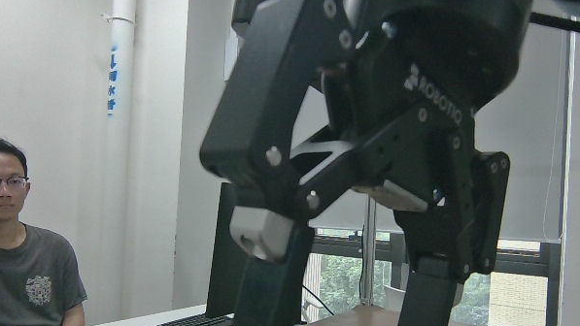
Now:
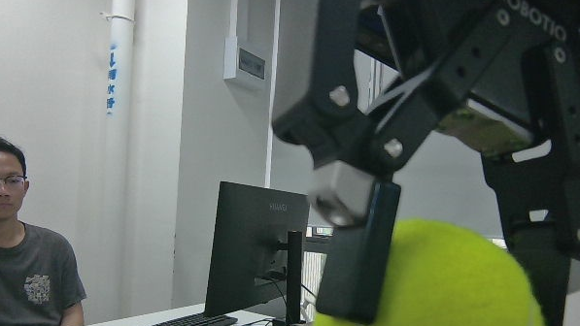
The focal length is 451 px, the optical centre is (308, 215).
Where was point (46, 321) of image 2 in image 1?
[47, 322]
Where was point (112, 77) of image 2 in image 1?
[112, 78]
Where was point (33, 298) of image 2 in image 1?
[34, 299]
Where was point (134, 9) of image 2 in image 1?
[135, 10]
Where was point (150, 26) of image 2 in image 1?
[150, 28]
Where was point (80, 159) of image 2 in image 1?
[80, 160]
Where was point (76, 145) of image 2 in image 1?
[77, 146]
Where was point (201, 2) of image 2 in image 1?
[202, 3]
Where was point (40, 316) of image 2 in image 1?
[41, 317]
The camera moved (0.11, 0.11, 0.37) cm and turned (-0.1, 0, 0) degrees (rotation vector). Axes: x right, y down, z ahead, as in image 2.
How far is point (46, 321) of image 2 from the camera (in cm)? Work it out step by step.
Same point in image 1: (47, 322)
Lens distortion: small
Corrected for the turn = (47, 322) rotated by (0.1, 0, 0) degrees = (47, 321)
Shift in x = 47 - 46 = 1 px, too small to triangulate
Estimated depth ~ 151.6 cm
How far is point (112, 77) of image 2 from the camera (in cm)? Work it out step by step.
Same point in image 1: (112, 78)
Lens distortion: small
Corrected for the turn = (112, 78) rotated by (0.1, 0, 0) degrees = (112, 77)
Shift in x = 112 - 112 = 0 px, too small to triangulate
Estimated depth ~ 242.9 cm
